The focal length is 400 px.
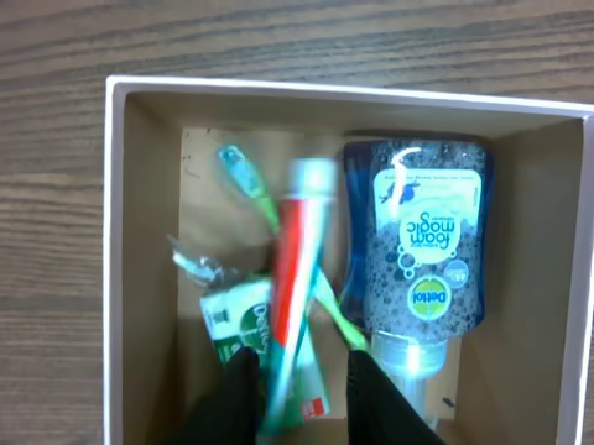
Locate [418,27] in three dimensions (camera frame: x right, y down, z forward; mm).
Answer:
(74, -119, 242)

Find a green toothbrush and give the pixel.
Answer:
(239, 173)

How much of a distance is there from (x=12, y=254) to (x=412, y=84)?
0.855ft

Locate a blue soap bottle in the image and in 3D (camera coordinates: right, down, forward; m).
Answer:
[416,247], at (0.060, 0.013, 0.202)

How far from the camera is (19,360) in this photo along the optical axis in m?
0.24

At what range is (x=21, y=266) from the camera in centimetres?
24.1

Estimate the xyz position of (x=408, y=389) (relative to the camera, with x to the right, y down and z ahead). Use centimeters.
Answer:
(6.2, 9.2, 21.9)

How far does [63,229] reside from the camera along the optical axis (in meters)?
0.24

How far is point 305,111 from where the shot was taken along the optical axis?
0.18 m

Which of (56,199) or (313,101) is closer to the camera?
(313,101)

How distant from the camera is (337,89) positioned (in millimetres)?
148

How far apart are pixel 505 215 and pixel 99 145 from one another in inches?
9.20

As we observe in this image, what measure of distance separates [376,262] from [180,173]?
0.415 ft

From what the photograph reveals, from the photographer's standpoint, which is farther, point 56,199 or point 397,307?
point 56,199

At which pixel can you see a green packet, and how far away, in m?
(233, 324), 0.213 m

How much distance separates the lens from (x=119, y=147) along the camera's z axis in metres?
0.14

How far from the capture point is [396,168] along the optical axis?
0.659ft

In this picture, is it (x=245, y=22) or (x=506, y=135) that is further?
(x=245, y=22)

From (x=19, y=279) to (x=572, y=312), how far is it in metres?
0.29

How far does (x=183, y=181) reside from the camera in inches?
9.53
